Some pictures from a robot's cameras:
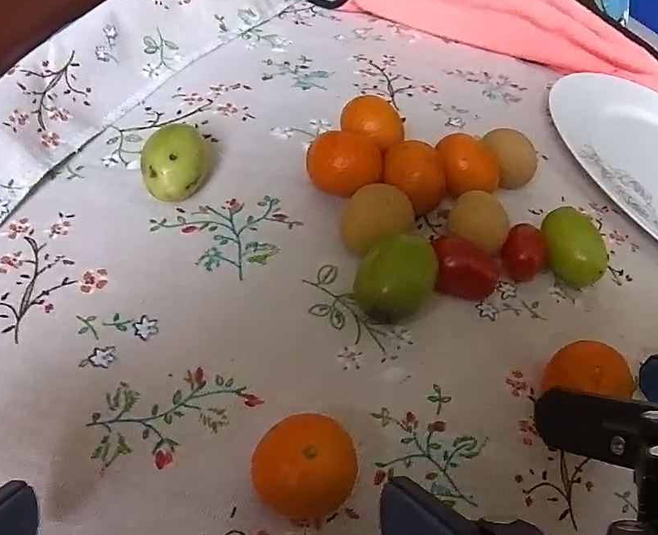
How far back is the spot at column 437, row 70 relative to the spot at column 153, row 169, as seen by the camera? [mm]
133 millimeters
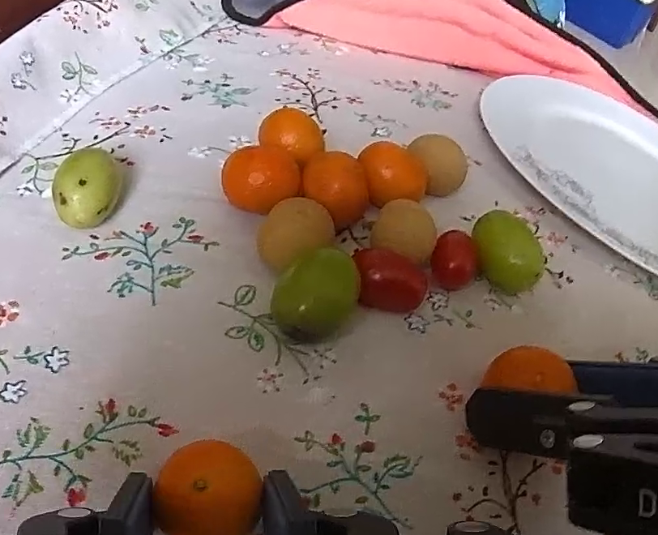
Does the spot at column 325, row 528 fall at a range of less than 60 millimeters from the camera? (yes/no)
No
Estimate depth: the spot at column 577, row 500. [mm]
116 millimeters
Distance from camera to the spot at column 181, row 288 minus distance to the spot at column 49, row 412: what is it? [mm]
44 millimeters
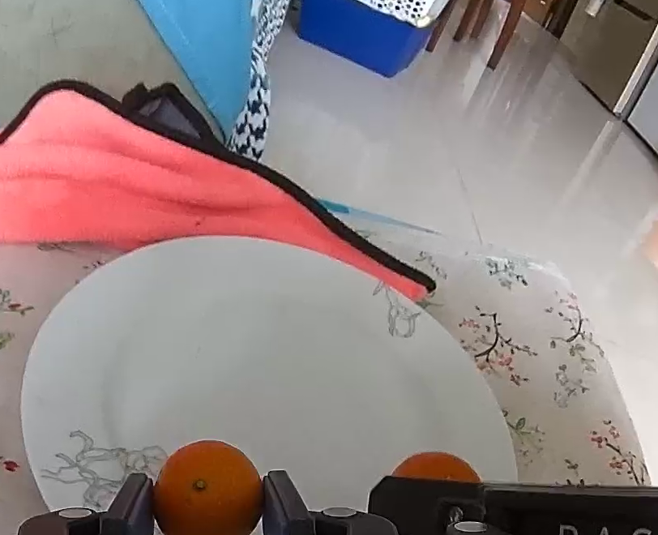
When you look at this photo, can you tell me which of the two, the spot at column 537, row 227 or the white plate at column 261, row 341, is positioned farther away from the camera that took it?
The spot at column 537, row 227
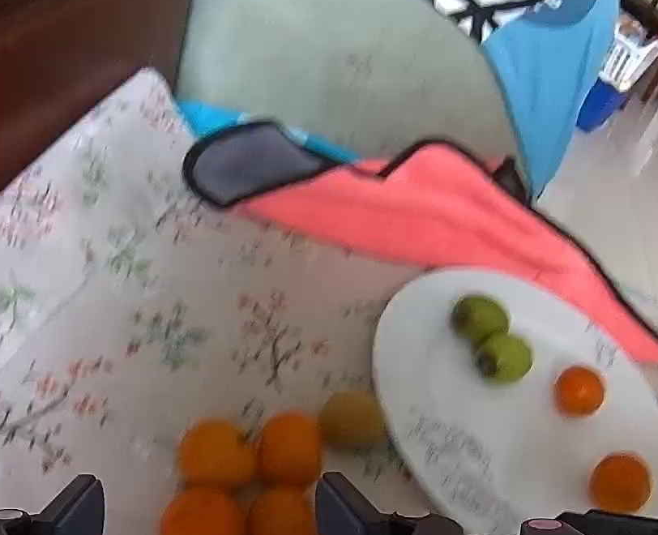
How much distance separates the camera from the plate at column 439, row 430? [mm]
281 millimeters
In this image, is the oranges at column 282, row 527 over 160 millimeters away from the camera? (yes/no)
Yes
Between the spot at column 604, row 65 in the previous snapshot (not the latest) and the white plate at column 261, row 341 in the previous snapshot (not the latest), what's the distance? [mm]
3270 millimeters
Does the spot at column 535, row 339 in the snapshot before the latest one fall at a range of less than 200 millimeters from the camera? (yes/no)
No
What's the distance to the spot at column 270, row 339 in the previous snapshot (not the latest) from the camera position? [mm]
269 millimeters
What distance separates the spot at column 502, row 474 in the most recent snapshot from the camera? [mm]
279 millimeters
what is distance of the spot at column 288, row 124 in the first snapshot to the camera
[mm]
290 millimeters
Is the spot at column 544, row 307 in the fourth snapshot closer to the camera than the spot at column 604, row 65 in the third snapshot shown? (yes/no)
Yes
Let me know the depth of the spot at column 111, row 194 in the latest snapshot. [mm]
322 millimeters
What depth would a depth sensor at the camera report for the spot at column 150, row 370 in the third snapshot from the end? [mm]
187 millimeters
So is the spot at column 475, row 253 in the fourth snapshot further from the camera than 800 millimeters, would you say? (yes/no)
No
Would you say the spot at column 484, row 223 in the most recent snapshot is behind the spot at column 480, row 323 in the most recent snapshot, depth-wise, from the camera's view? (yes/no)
Yes
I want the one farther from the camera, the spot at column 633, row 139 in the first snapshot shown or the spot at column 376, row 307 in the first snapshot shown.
The spot at column 633, row 139 in the first snapshot shown
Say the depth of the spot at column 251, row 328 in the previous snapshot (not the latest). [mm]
270 millimeters
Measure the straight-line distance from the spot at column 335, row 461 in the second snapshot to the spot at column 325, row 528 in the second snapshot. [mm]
81 millimeters
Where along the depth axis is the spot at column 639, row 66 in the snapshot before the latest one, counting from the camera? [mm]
2587 millimeters
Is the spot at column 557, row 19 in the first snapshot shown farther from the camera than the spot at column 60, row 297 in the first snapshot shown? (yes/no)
Yes
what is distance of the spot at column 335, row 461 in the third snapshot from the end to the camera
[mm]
180 millimeters
